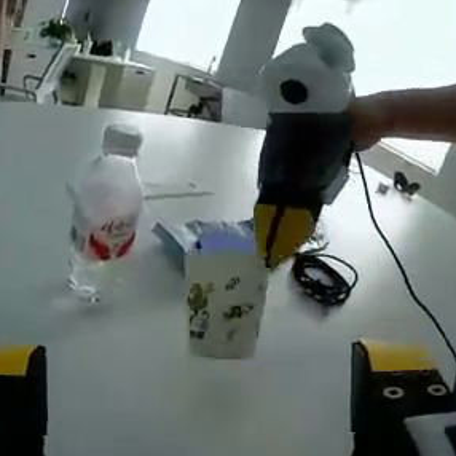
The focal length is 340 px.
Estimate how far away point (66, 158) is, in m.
0.606
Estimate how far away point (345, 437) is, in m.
0.233
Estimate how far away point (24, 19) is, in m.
4.426
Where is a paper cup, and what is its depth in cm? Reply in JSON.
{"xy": [227, 283], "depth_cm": 22.8}
